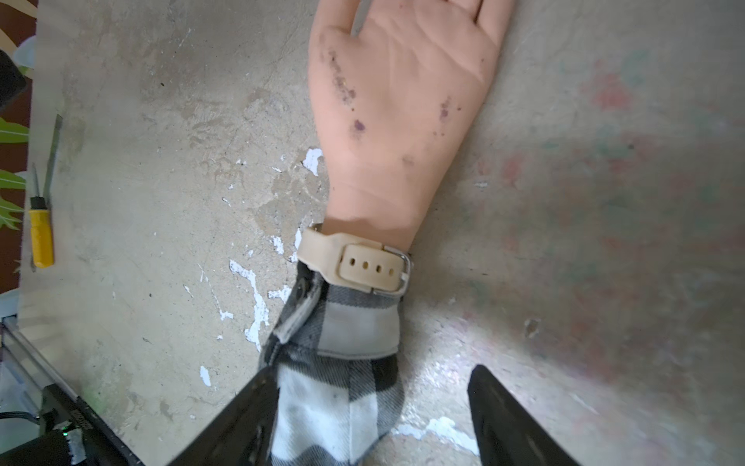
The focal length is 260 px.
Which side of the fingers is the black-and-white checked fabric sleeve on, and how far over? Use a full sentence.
The left-right offset of the black-and-white checked fabric sleeve with respect to the end effector is 1.7 centimetres to the left.
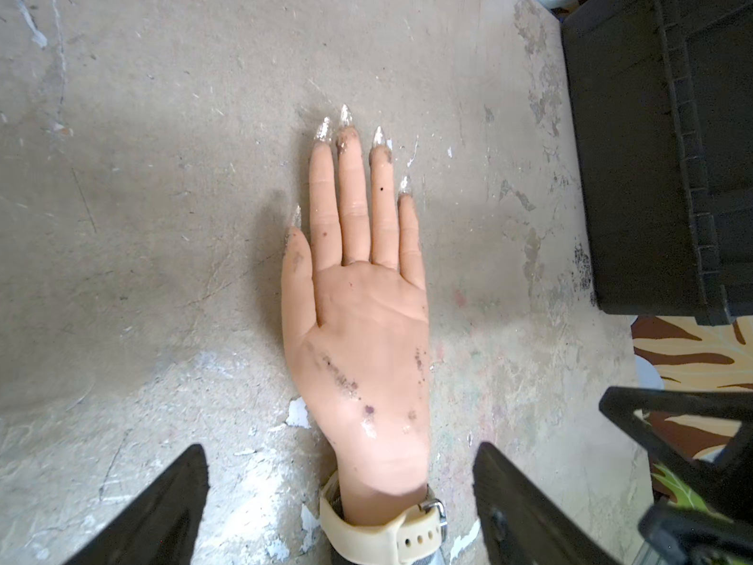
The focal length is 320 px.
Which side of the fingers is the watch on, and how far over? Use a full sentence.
The left-right offset of the watch with respect to the end effector is 2.0 centimetres to the right.
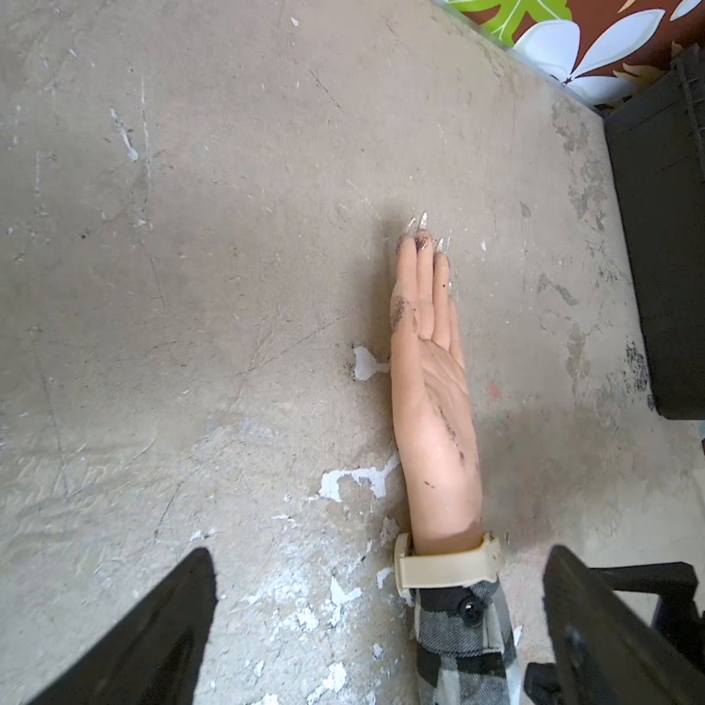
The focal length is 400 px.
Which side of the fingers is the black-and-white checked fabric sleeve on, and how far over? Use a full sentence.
The left-right offset of the black-and-white checked fabric sleeve with respect to the end effector is 4.4 centimetres to the right.
